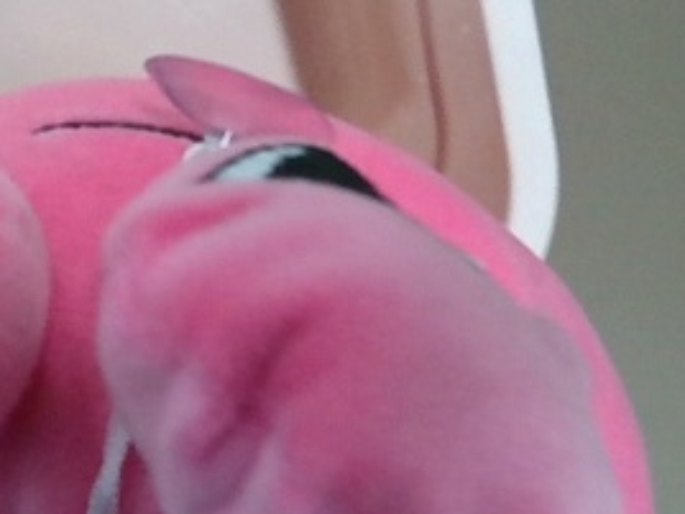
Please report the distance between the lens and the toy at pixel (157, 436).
About 105 mm.

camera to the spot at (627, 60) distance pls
It's about 394 mm away.

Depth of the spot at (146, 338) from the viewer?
It's 106 mm away.

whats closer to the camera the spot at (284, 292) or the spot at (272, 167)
The spot at (284, 292) is nearer.

